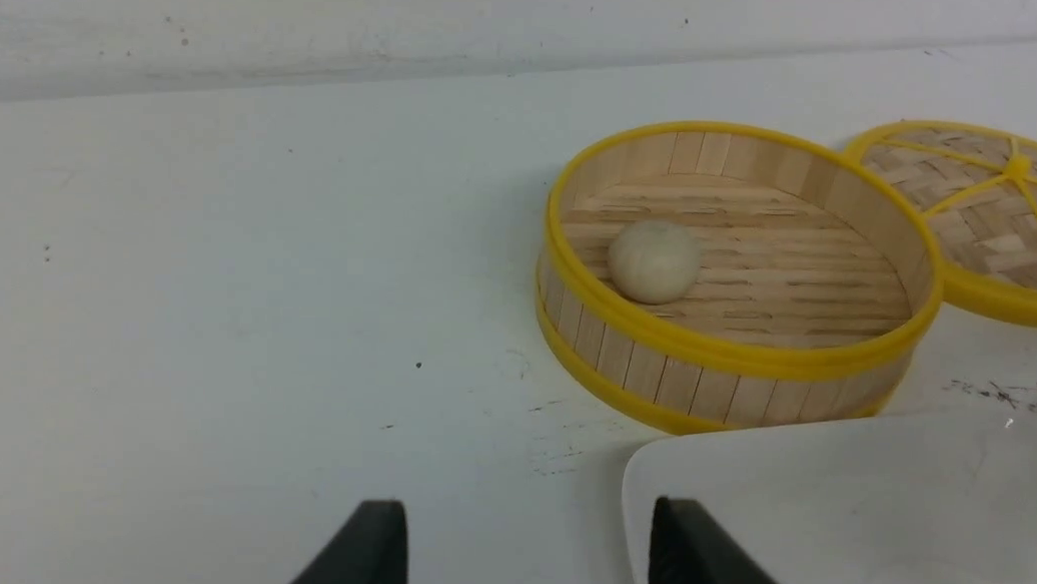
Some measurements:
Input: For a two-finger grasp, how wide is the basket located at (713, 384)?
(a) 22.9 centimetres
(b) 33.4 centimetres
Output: (a) 22.9 centimetres
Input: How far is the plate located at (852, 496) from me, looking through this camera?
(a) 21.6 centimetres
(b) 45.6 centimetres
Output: (b) 45.6 centimetres
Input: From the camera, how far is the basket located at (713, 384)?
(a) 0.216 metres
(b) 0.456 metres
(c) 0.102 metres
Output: (b) 0.456 metres
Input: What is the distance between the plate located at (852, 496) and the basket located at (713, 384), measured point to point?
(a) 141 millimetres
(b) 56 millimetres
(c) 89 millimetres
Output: (c) 89 millimetres
